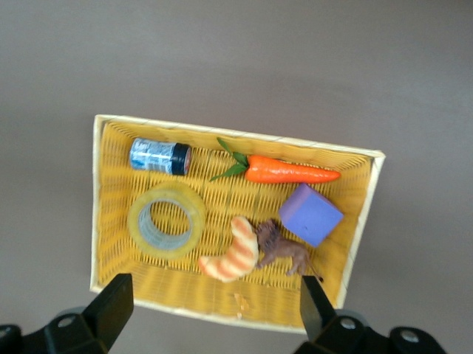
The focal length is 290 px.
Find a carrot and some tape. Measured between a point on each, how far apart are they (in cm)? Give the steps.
Carrot: pixel (260, 169), depth ~ 41.3 cm
Tape: pixel (160, 245), depth ~ 44.1 cm
Offset across the image ~ 19.2 cm
Depth offset = 44.1 - 41.3 = 2.8 cm
Distance = sqrt(offset across the image**2 + depth offset**2) = sqrt(19.2**2 + 2.8**2) = 19.4 cm
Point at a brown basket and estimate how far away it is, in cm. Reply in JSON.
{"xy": [261, 300], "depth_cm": 46.6}
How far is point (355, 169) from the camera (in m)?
0.402
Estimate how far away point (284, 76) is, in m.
0.418
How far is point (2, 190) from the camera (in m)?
0.480
